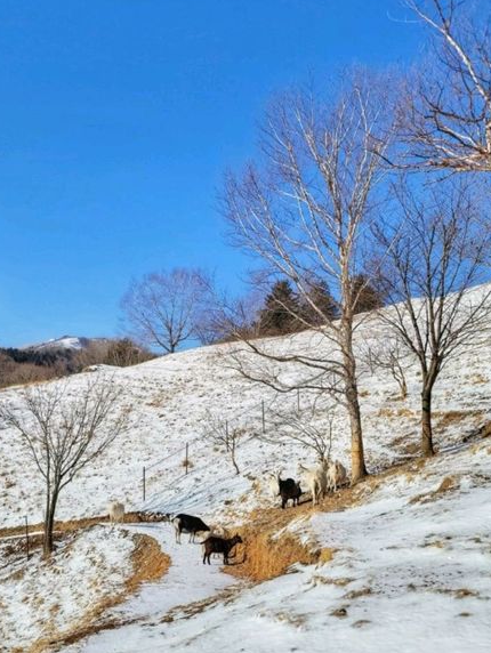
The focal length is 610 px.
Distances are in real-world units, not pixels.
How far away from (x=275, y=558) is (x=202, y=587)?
62.2 inches

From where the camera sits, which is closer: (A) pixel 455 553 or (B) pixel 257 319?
(A) pixel 455 553

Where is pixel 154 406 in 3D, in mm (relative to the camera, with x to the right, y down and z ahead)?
(-5435, 4838, 36016)

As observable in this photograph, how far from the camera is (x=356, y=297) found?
52.2 ft

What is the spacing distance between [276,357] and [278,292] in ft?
7.29

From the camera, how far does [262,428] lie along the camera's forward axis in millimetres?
29365

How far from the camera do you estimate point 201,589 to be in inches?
463

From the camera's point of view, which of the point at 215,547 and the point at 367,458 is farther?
the point at 367,458

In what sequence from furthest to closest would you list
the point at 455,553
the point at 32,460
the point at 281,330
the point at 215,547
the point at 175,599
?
the point at 32,460 > the point at 281,330 > the point at 215,547 > the point at 175,599 > the point at 455,553

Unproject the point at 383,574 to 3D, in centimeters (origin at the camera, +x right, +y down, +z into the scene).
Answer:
(168, 304, 745)

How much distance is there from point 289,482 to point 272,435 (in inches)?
380

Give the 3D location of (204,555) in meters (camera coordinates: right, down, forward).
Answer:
(-0.95, 5.39, 14.06)

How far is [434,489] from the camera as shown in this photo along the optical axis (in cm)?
1199

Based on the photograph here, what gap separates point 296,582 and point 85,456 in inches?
883

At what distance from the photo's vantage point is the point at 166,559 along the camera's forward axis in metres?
15.0

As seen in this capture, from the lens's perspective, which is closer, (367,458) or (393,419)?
(367,458)

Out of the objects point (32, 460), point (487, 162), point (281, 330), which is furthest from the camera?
point (32, 460)

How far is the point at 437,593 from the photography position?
6.40 metres

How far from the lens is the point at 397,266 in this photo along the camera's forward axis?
1651cm

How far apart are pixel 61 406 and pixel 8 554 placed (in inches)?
647

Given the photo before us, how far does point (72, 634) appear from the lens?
9089 mm

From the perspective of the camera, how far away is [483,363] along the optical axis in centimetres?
2953

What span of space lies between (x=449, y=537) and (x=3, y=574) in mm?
14459
